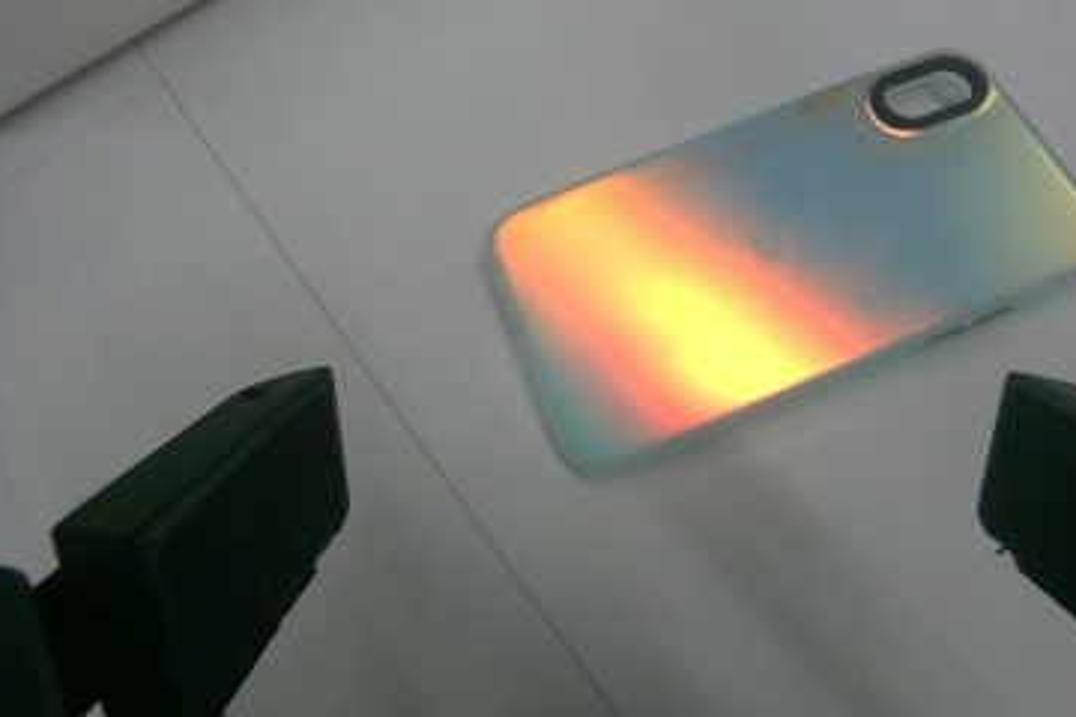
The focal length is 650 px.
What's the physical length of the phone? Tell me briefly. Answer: Approximately 15.3 centimeters.
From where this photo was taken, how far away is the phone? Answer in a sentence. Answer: Its depth is about 17.4 centimeters.
